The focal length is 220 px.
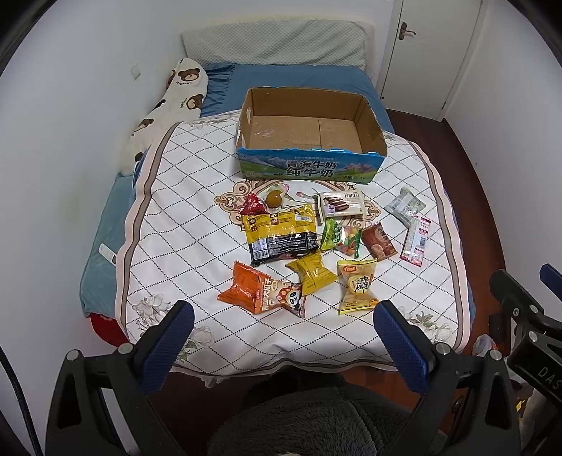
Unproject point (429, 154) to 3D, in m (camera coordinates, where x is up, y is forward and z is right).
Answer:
(0.620, 1.421, 1.208)

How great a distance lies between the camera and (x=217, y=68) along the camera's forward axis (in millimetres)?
1295

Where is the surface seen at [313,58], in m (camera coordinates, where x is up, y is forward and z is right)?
(1.311, 1.296, 0.233)

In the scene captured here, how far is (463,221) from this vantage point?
114.7 cm

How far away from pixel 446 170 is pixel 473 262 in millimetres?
765

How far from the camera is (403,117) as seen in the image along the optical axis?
5.395ft

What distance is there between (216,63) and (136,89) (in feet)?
2.408

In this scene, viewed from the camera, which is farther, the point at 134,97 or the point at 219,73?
the point at 219,73

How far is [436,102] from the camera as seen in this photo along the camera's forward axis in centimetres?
146.1

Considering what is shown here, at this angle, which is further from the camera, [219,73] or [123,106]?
[219,73]

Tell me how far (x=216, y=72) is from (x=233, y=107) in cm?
60.6

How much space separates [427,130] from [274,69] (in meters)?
1.471

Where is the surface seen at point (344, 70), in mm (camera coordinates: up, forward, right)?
(1190, 1278, 459)

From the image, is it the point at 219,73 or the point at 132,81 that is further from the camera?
the point at 219,73

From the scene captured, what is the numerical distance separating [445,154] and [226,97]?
178.4 cm

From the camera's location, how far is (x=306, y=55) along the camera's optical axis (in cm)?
128.3

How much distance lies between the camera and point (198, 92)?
1.112 meters

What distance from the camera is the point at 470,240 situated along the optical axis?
1.087 m

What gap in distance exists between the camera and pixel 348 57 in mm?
1267

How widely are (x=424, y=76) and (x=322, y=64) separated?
3.108 ft

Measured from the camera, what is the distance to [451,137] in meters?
1.555
